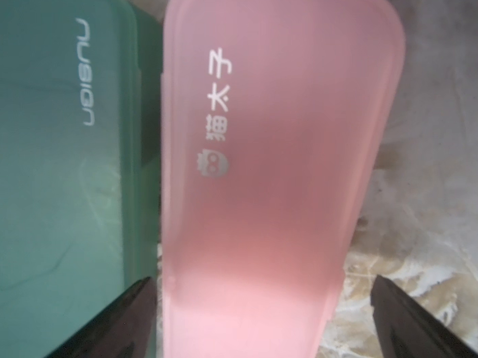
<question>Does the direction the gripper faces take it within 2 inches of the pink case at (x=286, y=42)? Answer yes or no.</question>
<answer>no</answer>
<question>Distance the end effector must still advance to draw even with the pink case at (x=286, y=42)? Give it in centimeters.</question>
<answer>1.2</answer>
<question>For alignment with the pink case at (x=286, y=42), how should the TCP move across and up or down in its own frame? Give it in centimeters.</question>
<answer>0.6 to the right and 8.7 up</answer>
